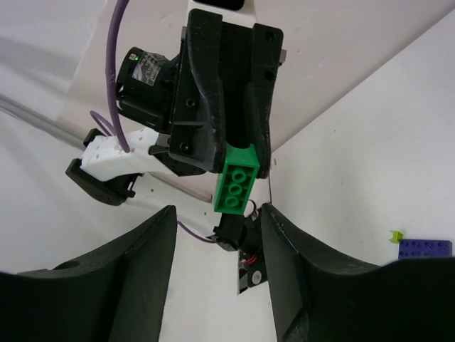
**Suppose the green brick at pixel (x=236, y=181) is dragged straight away from the purple brick at pixel (x=411, y=249). Which way does it move in the camera's view, right or left?**
left

**If the purple brick at pixel (x=411, y=249) were packed so it is in the same image column as the green brick at pixel (x=236, y=181), would that mean pushing it right?**
no

**Pulled directly away from the camera, would the purple brick at pixel (x=411, y=249) lead the way ahead of the green brick at pixel (x=236, y=181)?**
yes

